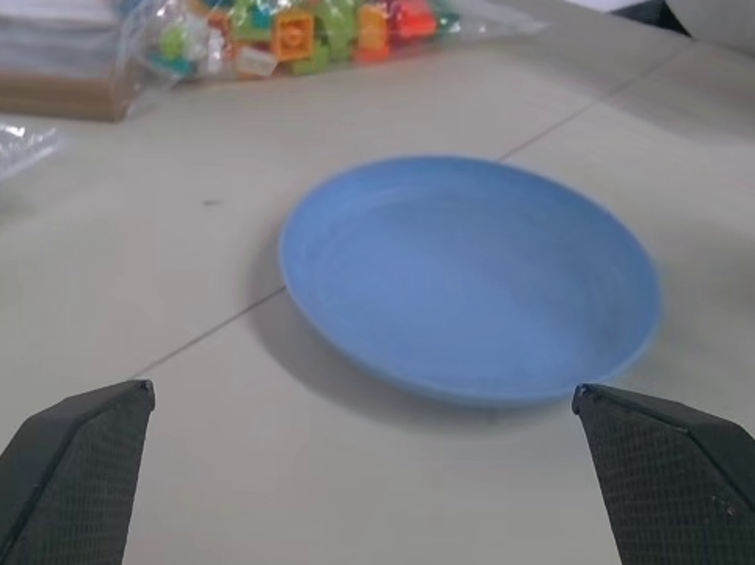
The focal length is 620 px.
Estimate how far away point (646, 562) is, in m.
0.083
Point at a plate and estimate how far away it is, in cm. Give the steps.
Location: (467, 279)
Opposite edges: (286, 227), (652, 335)
Apparent size = √((652 - 286)² + (335 - 227)²) = 382 px
Real size ≈ 18.8 cm
Depth = focal length · real size / apparent size = 620 · 18.8 / 382 = 30.5 cm
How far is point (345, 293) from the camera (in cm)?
31.9
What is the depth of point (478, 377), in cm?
28.0
